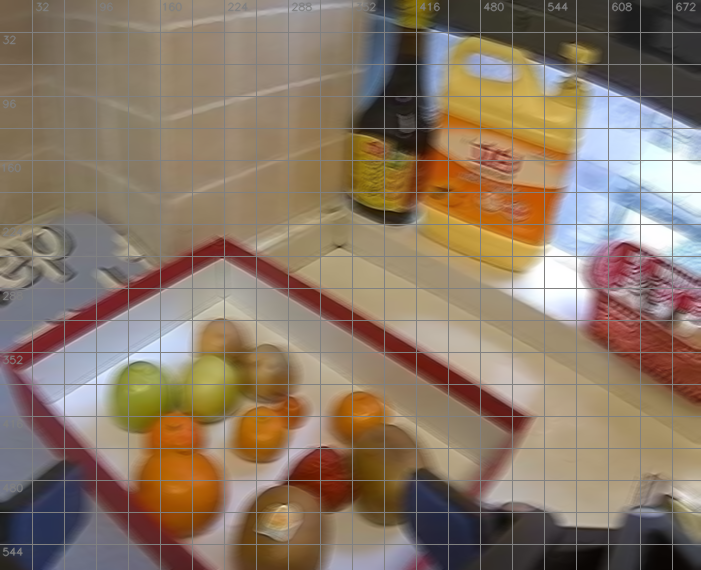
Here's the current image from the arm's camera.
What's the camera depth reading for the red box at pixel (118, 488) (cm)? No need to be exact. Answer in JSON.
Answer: {"answer_cm": 32}
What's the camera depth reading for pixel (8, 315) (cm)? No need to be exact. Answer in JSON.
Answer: {"answer_cm": 49}
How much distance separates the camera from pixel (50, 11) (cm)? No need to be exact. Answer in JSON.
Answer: {"answer_cm": 47}
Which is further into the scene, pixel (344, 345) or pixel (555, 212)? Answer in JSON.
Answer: {"answer": "pixel (555, 212)"}
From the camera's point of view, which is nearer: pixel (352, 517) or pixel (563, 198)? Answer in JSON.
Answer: {"answer": "pixel (352, 517)"}
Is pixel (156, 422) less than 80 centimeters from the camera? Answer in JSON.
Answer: {"answer": true}
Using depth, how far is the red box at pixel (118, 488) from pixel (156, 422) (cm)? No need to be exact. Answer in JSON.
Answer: {"answer_cm": 7}
